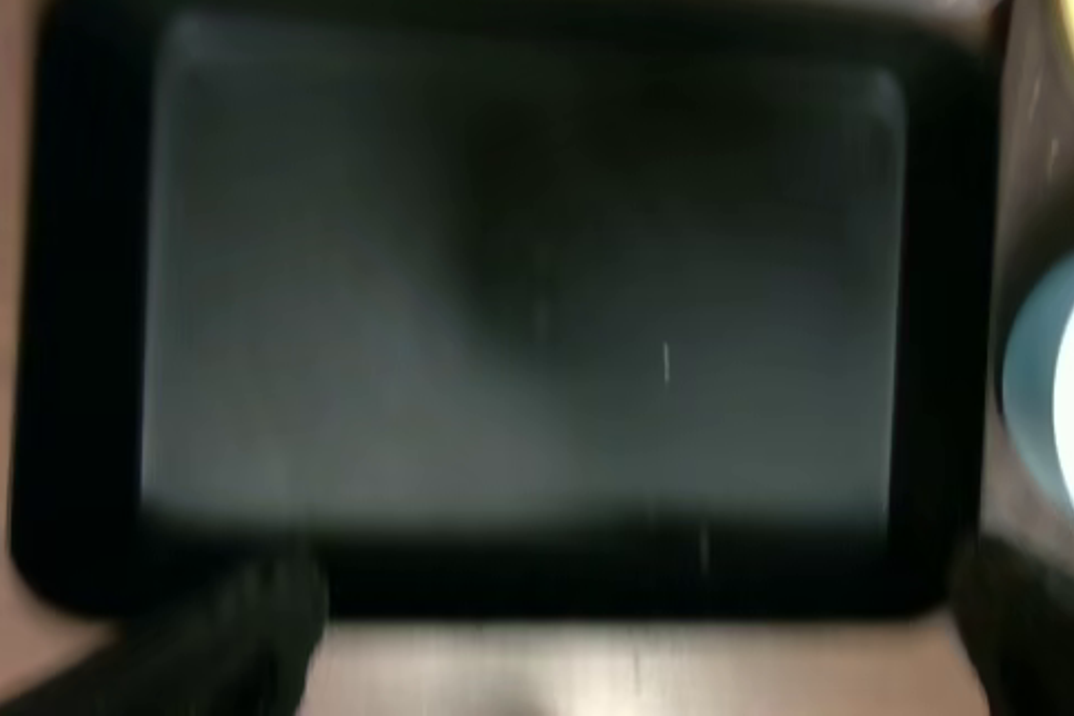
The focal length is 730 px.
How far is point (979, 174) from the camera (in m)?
0.226
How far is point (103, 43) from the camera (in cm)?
20.7
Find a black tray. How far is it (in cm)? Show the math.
Pixel: (508, 290)
Edges: (24, 280), (986, 327)
Apparent size = √((986 − 24)² + (327 − 280)²) = 963 px
Actual size ≈ 28.3 cm
Depth = focal length × actual size ÷ apparent size = 730 × 28.3 ÷ 963 = 21.5 cm
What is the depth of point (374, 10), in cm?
22.4
